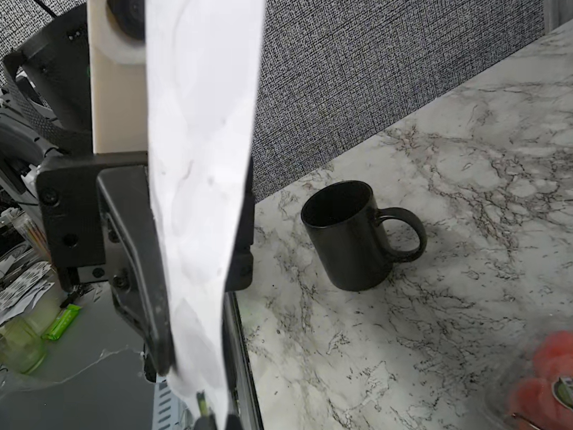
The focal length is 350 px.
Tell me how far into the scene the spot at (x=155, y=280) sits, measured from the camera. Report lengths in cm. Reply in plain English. From the viewpoint of this photo, the spot at (x=155, y=280) is 11.1 centimetres away.
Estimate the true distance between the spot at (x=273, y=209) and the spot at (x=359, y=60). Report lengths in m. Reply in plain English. In the real scene, the spot at (x=273, y=209) and the spot at (x=359, y=60) are separated by 0.324 metres, point to point.
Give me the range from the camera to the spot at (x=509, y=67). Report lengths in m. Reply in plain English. From the viewpoint of this photo, the spot at (x=509, y=67) is 0.730 metres away.
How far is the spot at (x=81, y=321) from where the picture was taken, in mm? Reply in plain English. The spot at (x=81, y=321) is at a depth of 686 millimetres.
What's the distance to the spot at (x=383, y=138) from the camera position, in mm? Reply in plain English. The distance between the lens and the spot at (x=383, y=138) is 740 millimetres.
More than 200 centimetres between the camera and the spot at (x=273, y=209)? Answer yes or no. no
